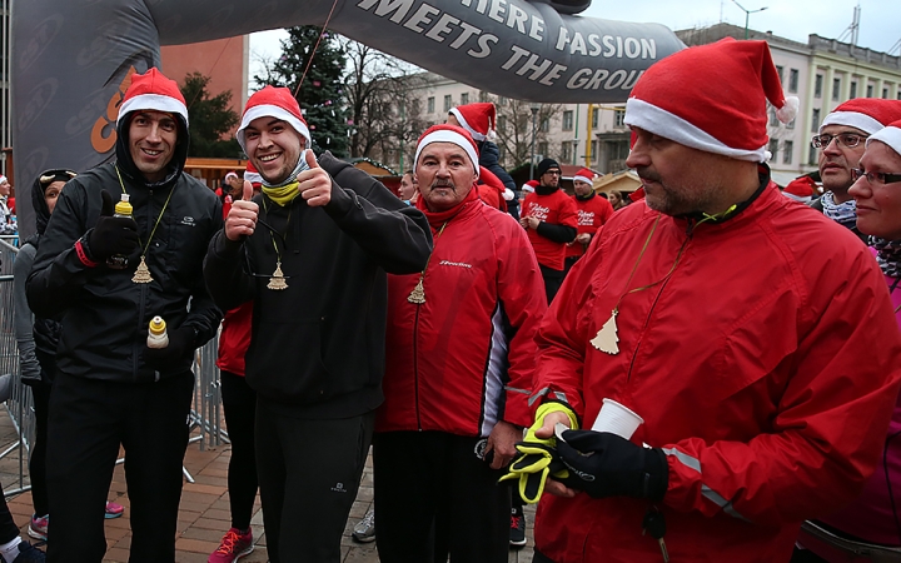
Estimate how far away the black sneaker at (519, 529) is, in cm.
383.2
